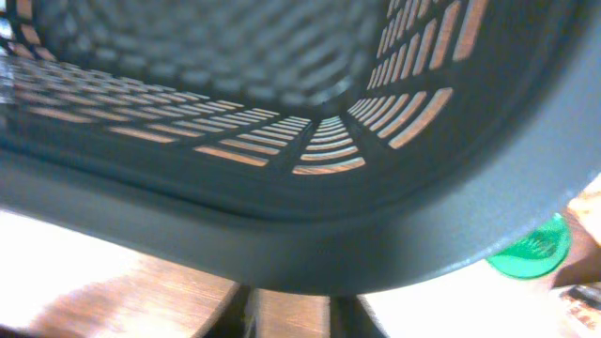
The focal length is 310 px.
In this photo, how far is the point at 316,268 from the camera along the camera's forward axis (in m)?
0.073

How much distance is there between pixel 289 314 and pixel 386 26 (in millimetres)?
343

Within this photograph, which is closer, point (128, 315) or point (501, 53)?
point (501, 53)

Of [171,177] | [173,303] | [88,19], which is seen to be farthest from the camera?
[173,303]

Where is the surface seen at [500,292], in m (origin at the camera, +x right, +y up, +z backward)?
(0.228, -0.140, -0.339)

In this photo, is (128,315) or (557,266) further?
(128,315)

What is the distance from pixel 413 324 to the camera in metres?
0.359

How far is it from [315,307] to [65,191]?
0.346 metres

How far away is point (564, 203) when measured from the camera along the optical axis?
6.1 centimetres

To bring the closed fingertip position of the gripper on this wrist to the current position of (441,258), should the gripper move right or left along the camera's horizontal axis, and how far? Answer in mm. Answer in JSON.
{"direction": "right", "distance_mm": 32}

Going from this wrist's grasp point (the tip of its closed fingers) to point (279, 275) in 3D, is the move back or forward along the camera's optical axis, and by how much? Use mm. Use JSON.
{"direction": "back", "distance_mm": 19}

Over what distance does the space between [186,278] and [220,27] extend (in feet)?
1.001

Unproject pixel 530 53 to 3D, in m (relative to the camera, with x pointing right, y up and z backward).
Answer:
(0.047, 0.023, -0.061)

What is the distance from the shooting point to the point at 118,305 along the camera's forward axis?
1.359 feet

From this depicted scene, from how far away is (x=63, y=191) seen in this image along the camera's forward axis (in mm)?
81

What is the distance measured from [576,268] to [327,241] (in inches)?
15.55

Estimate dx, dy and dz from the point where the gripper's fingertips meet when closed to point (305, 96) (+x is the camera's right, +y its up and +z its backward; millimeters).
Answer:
(8, 108, -216)

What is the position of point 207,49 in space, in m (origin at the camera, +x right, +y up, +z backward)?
(-0.095, 0.124, -0.317)

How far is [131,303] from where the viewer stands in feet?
1.348

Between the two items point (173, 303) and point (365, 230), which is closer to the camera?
point (365, 230)

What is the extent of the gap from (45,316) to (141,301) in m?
0.158

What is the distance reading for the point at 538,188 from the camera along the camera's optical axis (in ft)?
0.200

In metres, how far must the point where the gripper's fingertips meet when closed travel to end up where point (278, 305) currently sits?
0.317

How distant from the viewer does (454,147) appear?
0.071 metres

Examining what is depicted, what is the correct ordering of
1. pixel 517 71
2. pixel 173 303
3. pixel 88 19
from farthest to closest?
pixel 173 303
pixel 88 19
pixel 517 71

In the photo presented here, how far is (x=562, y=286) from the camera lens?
0.328m

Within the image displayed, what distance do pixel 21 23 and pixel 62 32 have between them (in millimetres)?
34
